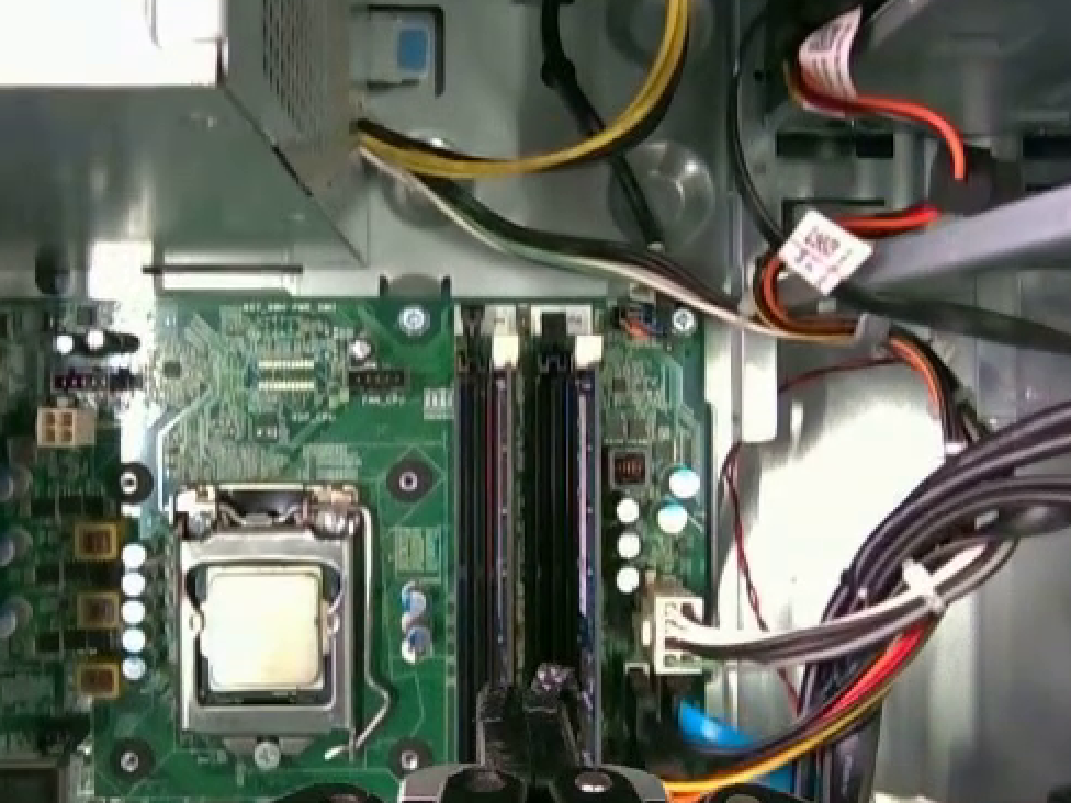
**Quick check: width of the processor socket at pixel [264, 621]?**
4.9 centimetres

**Give the depth of the green motherboard at pixel [321, 396] relative to the camera.**
23.5 centimetres

**In the actual world, the green motherboard at pixel [321, 396] is how far from the processor socket at pixel [264, 621]?**
6.1 centimetres

**Please report the distance between the lens and the processor socket at pixel [264, 621].**
22.8 centimetres

